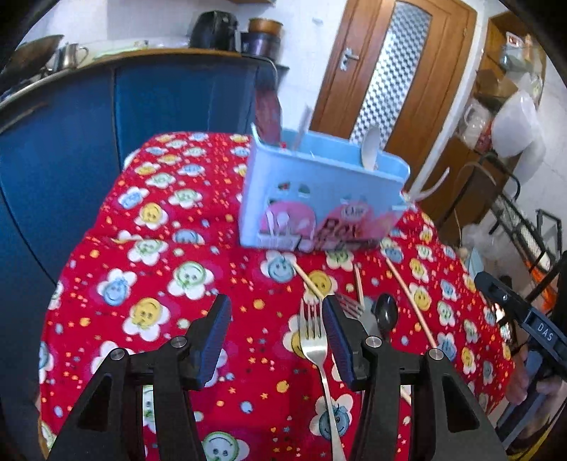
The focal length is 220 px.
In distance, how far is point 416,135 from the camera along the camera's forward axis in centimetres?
114.5

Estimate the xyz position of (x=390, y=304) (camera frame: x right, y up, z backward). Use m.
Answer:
(0.110, -0.060, -0.190)

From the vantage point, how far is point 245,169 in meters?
0.33

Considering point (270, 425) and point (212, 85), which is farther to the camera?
point (212, 85)

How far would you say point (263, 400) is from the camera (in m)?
0.13

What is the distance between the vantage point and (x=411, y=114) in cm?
106.7

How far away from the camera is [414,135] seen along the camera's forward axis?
1153mm

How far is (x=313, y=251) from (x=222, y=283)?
106 millimetres

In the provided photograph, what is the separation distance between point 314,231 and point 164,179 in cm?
22.0

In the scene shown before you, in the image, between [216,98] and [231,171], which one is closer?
[231,171]

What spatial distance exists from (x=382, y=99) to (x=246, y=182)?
1.45 metres

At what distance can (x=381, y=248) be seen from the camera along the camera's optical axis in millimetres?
274

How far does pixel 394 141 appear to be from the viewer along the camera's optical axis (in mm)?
1242

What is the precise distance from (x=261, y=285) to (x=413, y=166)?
5.158 ft

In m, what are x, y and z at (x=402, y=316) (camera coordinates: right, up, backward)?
(0.133, -0.079, -0.199)

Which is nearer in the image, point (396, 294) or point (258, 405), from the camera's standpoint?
point (258, 405)

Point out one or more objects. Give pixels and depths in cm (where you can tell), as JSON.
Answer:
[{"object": "light blue utensil box", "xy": [319, 199], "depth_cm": 18.6}, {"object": "black spoon", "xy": [386, 314], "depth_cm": 18.4}, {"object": "red flowered tablecloth", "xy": [160, 266], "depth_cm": 18.2}, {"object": "metal rack", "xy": [514, 220]}, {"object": "metal fork", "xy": [314, 340], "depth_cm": 16.8}]

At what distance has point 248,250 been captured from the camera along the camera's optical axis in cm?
22.2
